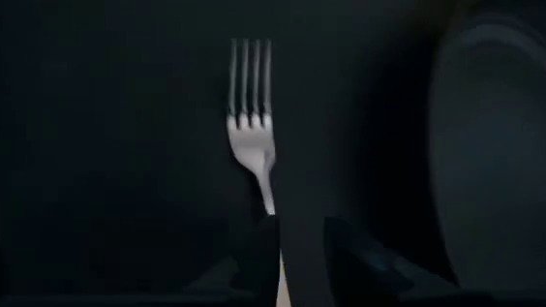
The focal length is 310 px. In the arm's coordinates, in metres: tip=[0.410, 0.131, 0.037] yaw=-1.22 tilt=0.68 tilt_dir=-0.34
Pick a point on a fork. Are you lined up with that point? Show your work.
Fork: pixel (252, 115)
Going straight down, the gripper lands at: (264, 230)
Offset right in the picture ~ -0.008 m
Offset up in the picture ~ 0.052 m
Picture right, in the arm's axes = (cos(yaw), sin(yaw)) = (cos(-1.22), sin(-1.22)) = (0.344, -0.939)
Picture up, in the arm's axes = (-sin(yaw), cos(yaw)) = (0.939, 0.344)
Move = offset right * picture right + offset up * picture up = -0.008 * (0.344, -0.939) + 0.052 * (0.939, 0.344) = (0.046, 0.025) m
New position = tip + move = (0.410, 0.131) + (0.046, 0.025) = (0.456, 0.156) m
Length of the move = sqrt(0.046**2 + 0.025**2) = 0.052 m
Lined up (within 0.02 m)? 0.052 >= 0.02, so no
